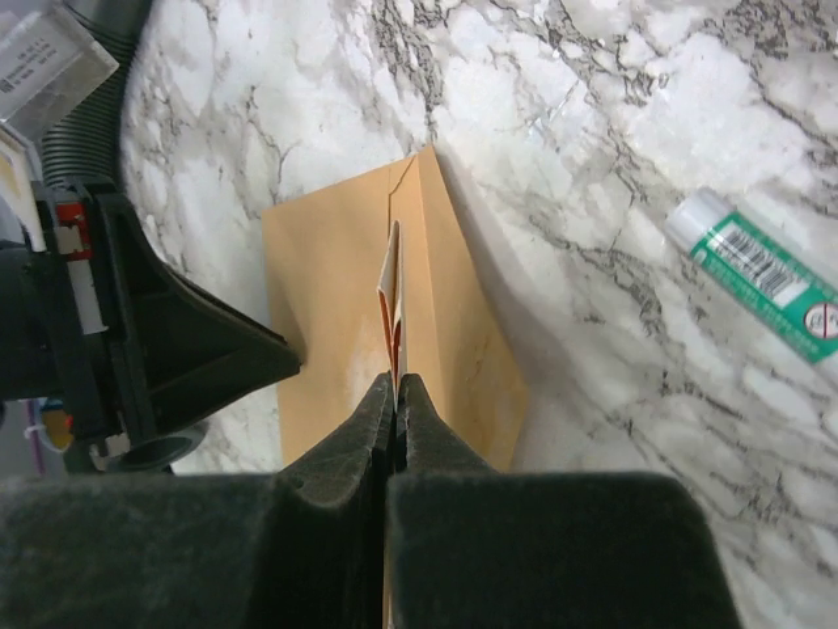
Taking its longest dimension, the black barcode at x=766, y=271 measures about 2.3 centimetres.
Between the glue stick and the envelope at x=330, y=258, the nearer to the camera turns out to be the glue stick.
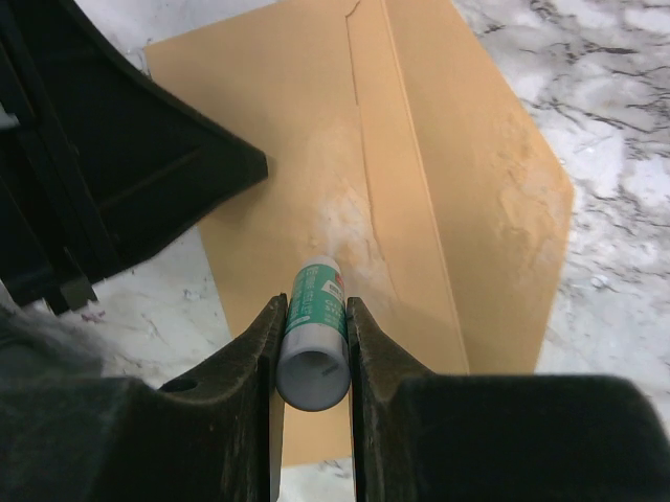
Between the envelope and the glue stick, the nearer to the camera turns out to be the glue stick.
